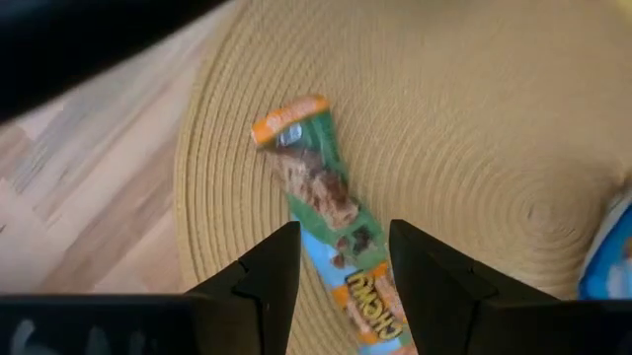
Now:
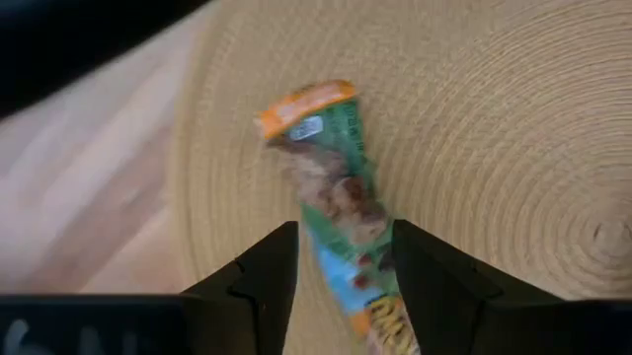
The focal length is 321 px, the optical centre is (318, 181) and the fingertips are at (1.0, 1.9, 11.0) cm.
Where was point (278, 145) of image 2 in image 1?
[268, 149]
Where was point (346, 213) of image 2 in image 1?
[324, 202]
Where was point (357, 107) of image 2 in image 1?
[331, 117]
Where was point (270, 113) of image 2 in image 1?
[261, 125]
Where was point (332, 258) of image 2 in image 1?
[314, 241]
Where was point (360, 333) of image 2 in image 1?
[341, 306]
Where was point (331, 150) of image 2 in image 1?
[310, 151]
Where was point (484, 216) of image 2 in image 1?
[440, 203]
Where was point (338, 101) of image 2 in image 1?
[315, 111]
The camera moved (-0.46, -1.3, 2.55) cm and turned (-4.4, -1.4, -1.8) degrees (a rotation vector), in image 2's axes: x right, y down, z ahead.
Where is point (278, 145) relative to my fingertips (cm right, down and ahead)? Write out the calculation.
In image 1: (268, 149)
Lens distortion: small
With the camera's turn undone = (268, 149) rotated by (4.4, 1.4, 1.8) degrees = (277, 123)
Parallax in y = 123 - 145 = -22 px
Pixels from centre = 123 - 181 = -58 px
Depth = (focal length · move down - pixels from centre · move ahead) / parallax = (321 · (-1.3) - (-58) · 2.55) / (-22) = (-417.3 - (-147.9)) / (-22) = -269.4 / (-22) = 12.2 cm
Right of the camera = (x - centre x) · depth / focal length = (278 - 318) · 12.2 / 321 = -1.5 cm
Down from the camera = (y - centre y) · depth / focal length = (145 - 181) · 12.2 / 321 = -1.4 cm
From the fingertips = (right, down, depth) - fingertips = (-1.5, -1.4, 12.2) - (1.0, 1.9, 11.0) = (-2.5, -3.3, 1.2) cm
Would the fingertips close on that exact spot? no
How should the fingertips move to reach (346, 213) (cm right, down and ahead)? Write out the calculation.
In image 1: (324, 202)
Lens distortion: small
With the camera's turn undone = (324, 202) rotated by (4.4, 1.4, 1.8) degrees = (332, 178)
Parallax in y = 178 - 213 = -35 px
Pixels from centre = 178 - 181 = -3 px
Depth = (focal length · move down - pixels from centre · move ahead) / parallax = (321 · (-1.3) - (-3) · 2.55) / (-35) = (-417.3 - (-7.65)) / (-35) = -409.65 / (-35) = 11.7 cm
Right of the camera = (x - centre x) · depth / focal length = (346 - 318) · 11.7 / 321 = 1.0 cm
Down from the camera = (y - centre y) · depth / focal length = (213 - 181) · 11.7 / 321 = 1.2 cm
From the fingertips = (right, down, depth) - fingertips = (1.0, 1.2, 11.7) - (1.0, 1.9, 11.0) = (0.0, -0.7, 0.7) cm
Would the fingertips close on that exact spot? maybe
